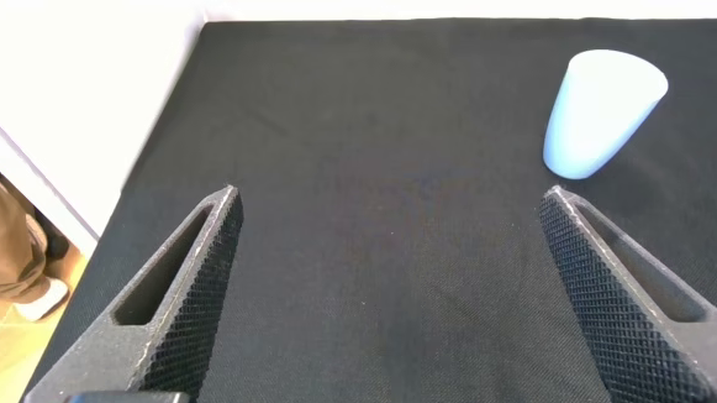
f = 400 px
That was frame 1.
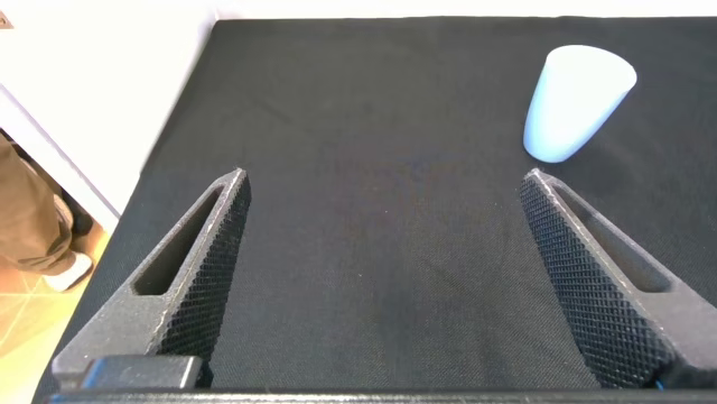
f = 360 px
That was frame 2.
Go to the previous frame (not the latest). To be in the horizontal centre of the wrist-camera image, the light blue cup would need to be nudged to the left.
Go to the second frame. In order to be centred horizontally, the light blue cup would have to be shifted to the left.
